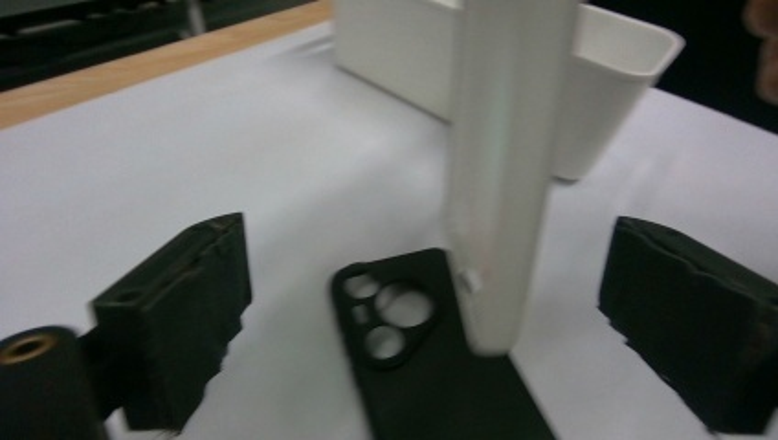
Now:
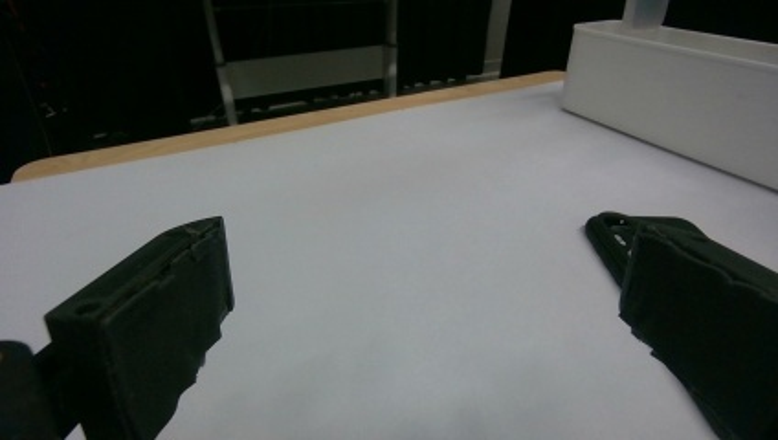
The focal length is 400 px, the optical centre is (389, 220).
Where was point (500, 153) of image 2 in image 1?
[243, 159]
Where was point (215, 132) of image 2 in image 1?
out of view
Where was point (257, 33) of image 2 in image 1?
out of view
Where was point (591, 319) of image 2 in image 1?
out of view
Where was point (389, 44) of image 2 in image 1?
out of view
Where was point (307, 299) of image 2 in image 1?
out of view
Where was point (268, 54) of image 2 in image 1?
out of view
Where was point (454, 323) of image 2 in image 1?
out of view
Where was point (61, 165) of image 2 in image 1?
out of view
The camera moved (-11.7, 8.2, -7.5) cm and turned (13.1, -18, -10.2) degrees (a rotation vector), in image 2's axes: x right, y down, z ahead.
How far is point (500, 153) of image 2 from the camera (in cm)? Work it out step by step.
Same point in image 1: (243, 159)
Lens distortion: small
Without the rotation = (243, 159) rotated by (-13.1, 18, 10.2) degrees = (380, 240)
Parallax in x = 380 - 500 = -120 px
Pixels from centre = 380 - 389 = -9 px
Depth = (focal length * move right - pixels from centre * move ahead) / parallax = (400 * (-11.7) - (-9) * (-7.5)) / (-120) = (-4680 - 67.5) / (-120) = -4747.5 / (-120) = 39.6 cm
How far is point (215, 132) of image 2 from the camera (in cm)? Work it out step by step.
Same point in image 1: out of view, so can't triangulate
Depth by eye ≈ 47.0 cm
